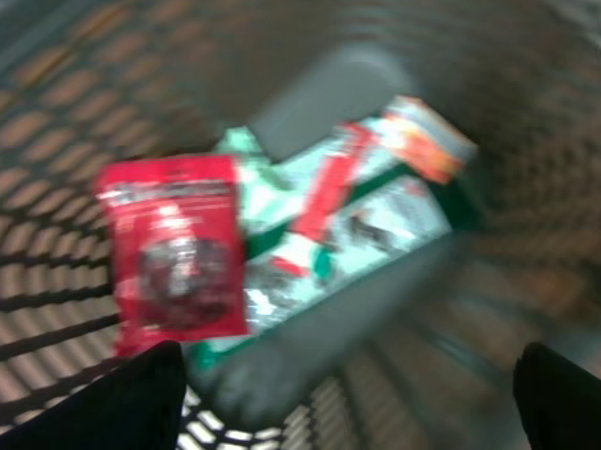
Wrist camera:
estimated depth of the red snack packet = 0.347 meters
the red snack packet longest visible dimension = 0.151 meters
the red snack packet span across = 0.102 meters
